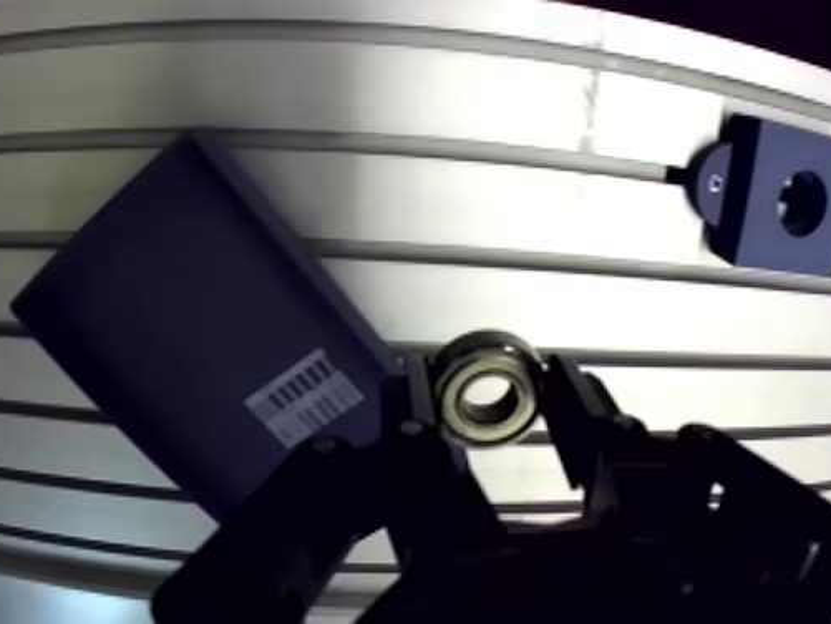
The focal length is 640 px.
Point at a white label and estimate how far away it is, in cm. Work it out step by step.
Pixel: (311, 395)
Edge pixels: (284, 372), (322, 427)
Size in the image = sqrt((322 - 284)^2 + (427 - 372)^2) = 67 px
True size ≈ 3.5 cm
Depth = focal length * true size / size in the image = 640 * 3.5 / 67 = 33.4 cm
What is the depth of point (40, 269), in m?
0.29
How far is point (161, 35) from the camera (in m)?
0.26
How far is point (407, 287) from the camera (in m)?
0.30
